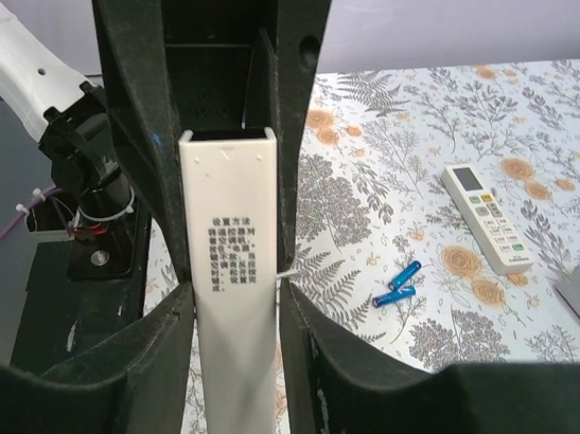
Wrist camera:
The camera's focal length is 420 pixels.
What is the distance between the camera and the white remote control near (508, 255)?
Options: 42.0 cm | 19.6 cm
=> 42.0 cm
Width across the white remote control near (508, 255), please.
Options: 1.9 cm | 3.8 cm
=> 3.8 cm
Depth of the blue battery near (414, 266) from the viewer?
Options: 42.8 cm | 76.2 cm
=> 42.8 cm
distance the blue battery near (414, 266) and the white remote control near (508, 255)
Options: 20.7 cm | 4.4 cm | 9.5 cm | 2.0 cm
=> 9.5 cm
